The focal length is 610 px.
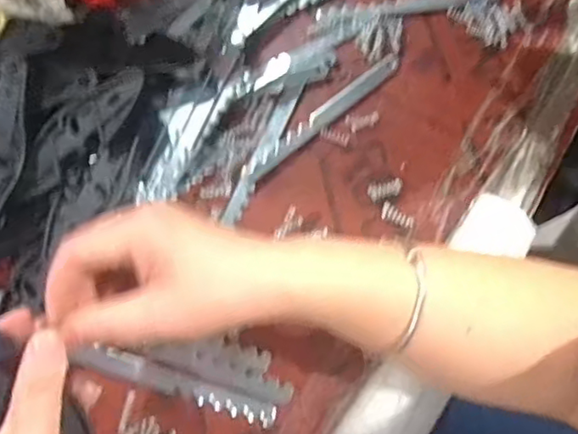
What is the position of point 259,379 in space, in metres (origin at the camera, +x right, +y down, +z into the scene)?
(-0.018, 0.097, 0.390)

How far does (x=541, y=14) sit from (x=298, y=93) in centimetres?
20.4

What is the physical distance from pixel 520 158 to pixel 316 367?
0.658 feet

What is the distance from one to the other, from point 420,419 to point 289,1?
31.7 centimetres

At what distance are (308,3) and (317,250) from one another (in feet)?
0.774

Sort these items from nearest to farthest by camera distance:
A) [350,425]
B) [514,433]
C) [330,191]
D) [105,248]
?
[105,248], [350,425], [330,191], [514,433]

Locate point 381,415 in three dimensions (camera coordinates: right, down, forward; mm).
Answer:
(54, 114, 373)

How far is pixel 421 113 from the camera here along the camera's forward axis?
1.457 feet

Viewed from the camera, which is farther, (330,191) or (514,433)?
(514,433)

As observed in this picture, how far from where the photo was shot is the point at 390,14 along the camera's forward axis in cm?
46.7

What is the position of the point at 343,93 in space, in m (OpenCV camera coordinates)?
(0.041, -0.093, 0.451)

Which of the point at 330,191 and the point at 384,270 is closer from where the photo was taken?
the point at 384,270

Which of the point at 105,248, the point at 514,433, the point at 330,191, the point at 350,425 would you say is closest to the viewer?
the point at 105,248

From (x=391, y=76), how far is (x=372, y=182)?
3.42 inches

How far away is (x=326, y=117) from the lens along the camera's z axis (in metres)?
0.443

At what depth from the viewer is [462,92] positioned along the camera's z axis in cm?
44.6

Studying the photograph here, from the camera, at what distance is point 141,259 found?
12.45 inches

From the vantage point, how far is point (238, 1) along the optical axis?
1.548ft

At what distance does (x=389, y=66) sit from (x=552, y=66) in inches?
4.86

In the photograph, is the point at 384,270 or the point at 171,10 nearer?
the point at 384,270

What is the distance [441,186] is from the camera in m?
0.426

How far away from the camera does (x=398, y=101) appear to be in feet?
1.465

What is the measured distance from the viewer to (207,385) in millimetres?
391
